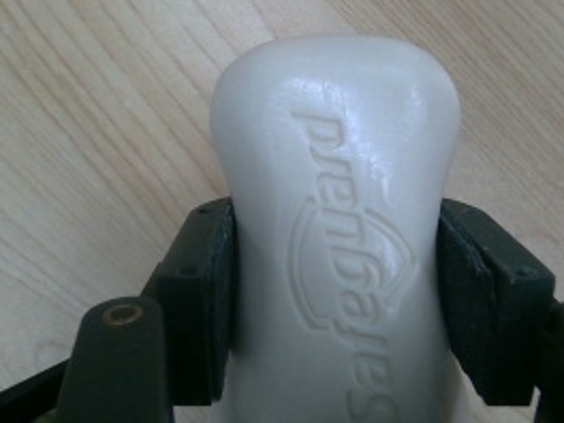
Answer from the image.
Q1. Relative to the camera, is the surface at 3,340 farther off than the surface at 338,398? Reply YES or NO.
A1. YES

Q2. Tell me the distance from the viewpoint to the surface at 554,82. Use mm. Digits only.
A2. 135

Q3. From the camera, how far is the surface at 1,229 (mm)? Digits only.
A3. 137

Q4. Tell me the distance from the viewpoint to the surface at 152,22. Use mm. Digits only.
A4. 140

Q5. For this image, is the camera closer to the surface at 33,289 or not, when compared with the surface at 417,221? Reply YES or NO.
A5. NO

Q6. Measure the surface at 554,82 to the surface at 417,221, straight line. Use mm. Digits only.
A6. 87

